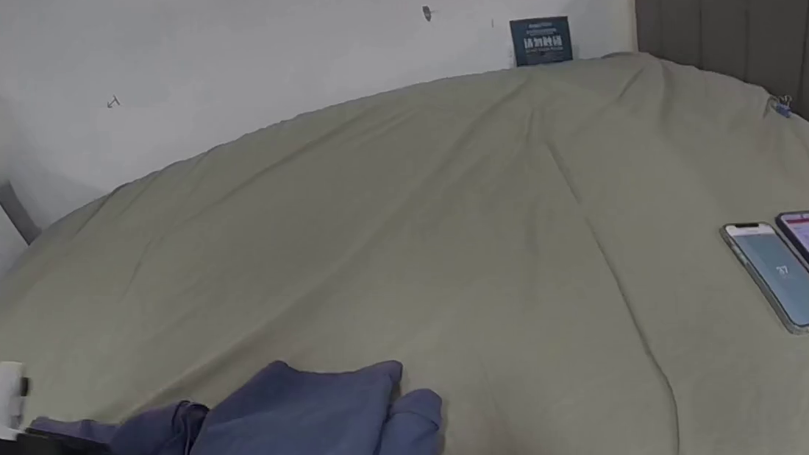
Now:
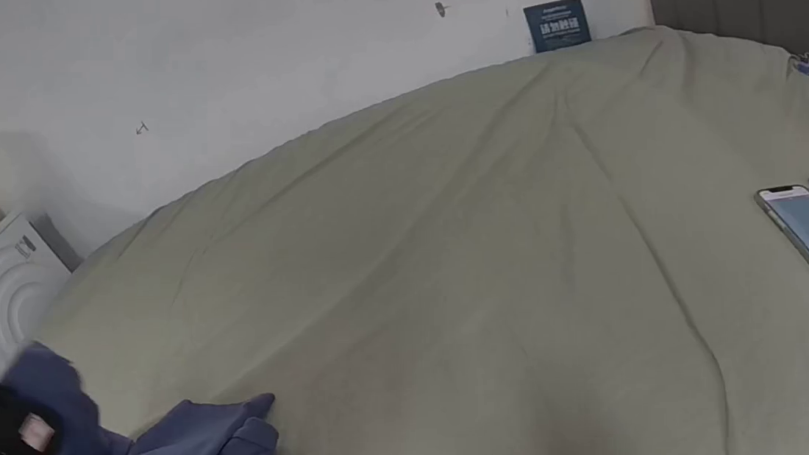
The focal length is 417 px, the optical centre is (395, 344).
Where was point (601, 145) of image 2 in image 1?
[572, 165]
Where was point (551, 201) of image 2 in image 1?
[518, 216]
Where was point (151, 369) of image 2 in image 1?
[103, 353]
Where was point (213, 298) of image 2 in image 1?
[170, 285]
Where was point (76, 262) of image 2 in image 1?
[33, 234]
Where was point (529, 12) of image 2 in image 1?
[514, 26]
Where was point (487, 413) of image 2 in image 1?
[441, 423]
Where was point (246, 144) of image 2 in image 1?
[216, 129]
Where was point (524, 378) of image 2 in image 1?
[479, 391]
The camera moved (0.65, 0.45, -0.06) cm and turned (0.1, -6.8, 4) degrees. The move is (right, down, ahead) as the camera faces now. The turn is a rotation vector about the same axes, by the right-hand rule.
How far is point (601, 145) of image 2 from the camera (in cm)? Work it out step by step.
In image 1: (572, 165)
Lens distortion: too large to triangulate
Depth by eye ≈ 43.2 cm
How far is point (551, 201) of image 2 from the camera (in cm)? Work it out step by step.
In image 1: (518, 216)
Lens distortion: too large to triangulate
Depth by eye ≈ 39.6 cm
